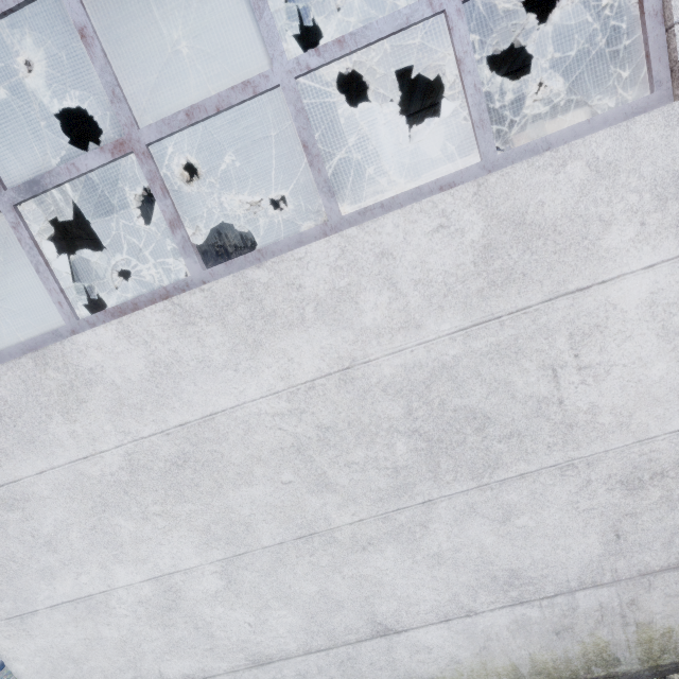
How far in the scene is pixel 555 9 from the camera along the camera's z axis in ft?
29.8

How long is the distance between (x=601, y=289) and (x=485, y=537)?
87.2 inches

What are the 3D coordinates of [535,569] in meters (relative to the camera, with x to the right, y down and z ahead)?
(1.73, 2.03, 3.00)

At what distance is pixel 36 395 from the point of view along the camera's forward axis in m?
2.75

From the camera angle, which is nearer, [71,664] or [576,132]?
[576,132]

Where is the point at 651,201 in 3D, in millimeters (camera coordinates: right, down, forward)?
(2062, -914, 2240)

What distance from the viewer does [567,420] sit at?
2.64 metres

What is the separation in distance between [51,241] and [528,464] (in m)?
7.39

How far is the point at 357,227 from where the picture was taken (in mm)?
2346

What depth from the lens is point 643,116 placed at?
2.12m

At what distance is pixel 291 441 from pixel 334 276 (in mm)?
1381

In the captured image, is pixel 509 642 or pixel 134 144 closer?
pixel 134 144

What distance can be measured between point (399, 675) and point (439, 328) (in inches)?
139

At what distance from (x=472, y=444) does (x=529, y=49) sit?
44.7 feet

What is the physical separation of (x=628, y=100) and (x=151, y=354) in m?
18.0

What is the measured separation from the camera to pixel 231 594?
320cm

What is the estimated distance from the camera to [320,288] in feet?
8.06

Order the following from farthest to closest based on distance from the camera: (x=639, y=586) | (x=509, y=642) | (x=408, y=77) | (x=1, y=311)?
(x=408, y=77) → (x=1, y=311) → (x=509, y=642) → (x=639, y=586)

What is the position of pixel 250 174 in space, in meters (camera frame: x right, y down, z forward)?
(-3.20, -5.95, 12.25)

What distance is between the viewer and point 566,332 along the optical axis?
247 centimetres

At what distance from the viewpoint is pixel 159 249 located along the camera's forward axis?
8.69 metres

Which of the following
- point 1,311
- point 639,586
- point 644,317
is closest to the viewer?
point 644,317
